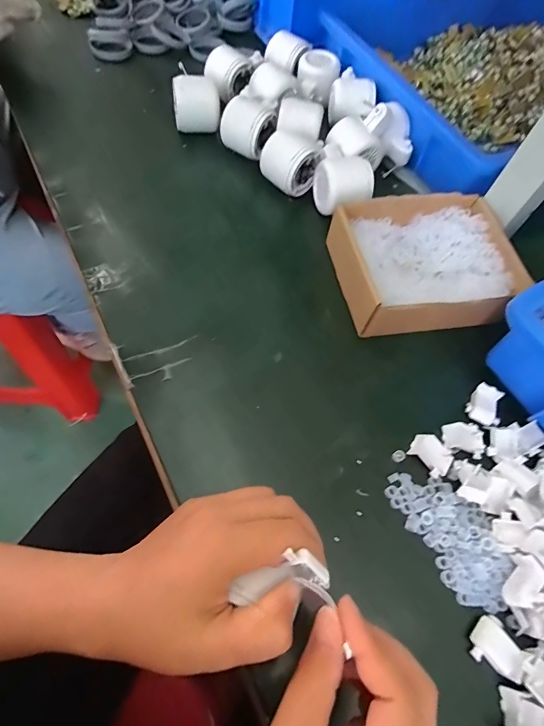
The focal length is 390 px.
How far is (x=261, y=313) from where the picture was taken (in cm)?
38.1

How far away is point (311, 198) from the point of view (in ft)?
1.571

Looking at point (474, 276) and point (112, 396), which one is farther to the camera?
point (112, 396)

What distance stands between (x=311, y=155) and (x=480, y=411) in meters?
0.320

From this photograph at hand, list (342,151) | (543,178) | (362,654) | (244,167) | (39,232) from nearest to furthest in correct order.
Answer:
(362,654) → (543,178) → (342,151) → (244,167) → (39,232)

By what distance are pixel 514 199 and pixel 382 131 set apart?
176 millimetres

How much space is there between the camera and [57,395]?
101.2 centimetres

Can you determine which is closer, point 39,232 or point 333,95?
point 333,95

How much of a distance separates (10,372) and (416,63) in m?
1.189

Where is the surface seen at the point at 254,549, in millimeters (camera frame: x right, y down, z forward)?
(-9, 98, 208)

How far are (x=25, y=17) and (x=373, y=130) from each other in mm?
452

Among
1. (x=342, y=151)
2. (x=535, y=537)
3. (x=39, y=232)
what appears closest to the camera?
(x=535, y=537)

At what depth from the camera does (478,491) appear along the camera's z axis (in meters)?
0.309

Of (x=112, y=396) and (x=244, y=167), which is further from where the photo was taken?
(x=112, y=396)

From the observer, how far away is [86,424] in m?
1.059

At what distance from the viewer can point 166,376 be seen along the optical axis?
1.102ft

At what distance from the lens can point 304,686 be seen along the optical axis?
0.189 m

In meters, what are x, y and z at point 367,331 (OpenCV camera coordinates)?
(0.091, -0.030, 0.376)

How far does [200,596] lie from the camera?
19.5cm

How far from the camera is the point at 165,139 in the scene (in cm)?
49.7

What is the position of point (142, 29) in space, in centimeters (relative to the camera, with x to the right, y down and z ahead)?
(-19.8, -50.8, 60.0)

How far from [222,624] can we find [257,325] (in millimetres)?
243

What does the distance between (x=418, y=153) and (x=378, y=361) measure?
0.929ft
